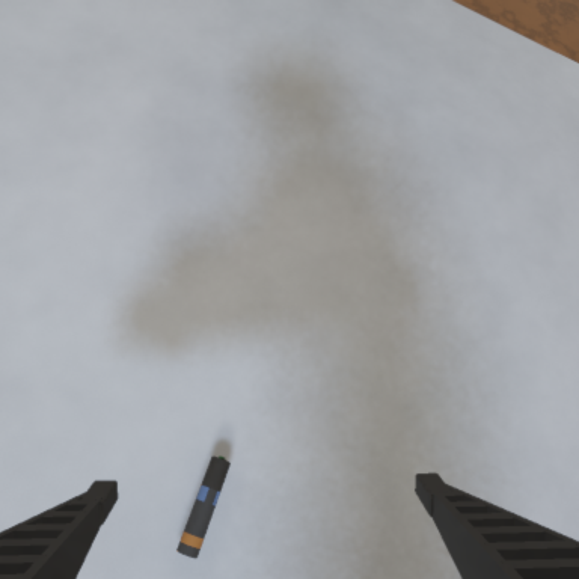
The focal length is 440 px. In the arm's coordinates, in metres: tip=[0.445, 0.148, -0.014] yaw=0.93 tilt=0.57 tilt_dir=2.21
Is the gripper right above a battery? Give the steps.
Battery: at (204, 507)
Where the gripper would land: (240, 490)
Error right in the image ≈ -0.018 m
Error up in the image ≈ -0.007 m
Image right, in the arm's axes = (cos(yaw), sin(yaw)) = (cos(0.93), sin(0.93)) = (0.598, 0.802)
Image up, in the arm's axes = (-sin(yaw), cos(yaw)) = (-0.802, 0.598)
Move = error right × image right + error up × image up = -0.018 × (0.598, 0.802) + (-0.007) × (-0.802, 0.598) = (-0.005, -0.019) m
Target = tip + move = (0.445, 0.148) + (-0.005, -0.019) = (0.440, 0.129) m
Length of the move = √((-0.005)² + (-0.019)²) = 0.01965 m
Lined up (within 0.02 m)? 0.01965 < 0.02, so yes
